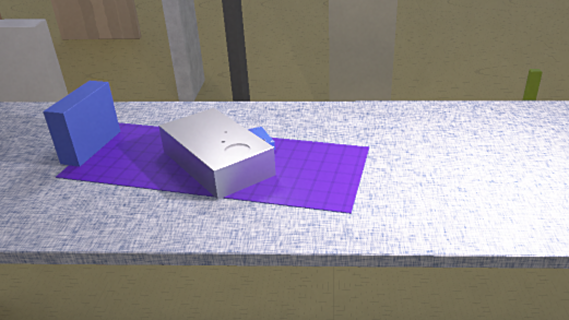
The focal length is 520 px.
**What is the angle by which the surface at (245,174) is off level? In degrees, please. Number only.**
90

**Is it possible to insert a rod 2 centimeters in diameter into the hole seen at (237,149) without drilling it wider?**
Yes.

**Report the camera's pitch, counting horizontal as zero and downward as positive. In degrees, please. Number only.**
31

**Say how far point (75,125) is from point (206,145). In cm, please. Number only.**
26

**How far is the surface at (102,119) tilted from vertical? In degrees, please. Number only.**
0

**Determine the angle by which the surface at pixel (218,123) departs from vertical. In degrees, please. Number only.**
90

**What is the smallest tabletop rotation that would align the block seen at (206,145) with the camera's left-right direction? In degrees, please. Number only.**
54

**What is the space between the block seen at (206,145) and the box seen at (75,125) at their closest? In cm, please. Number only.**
13

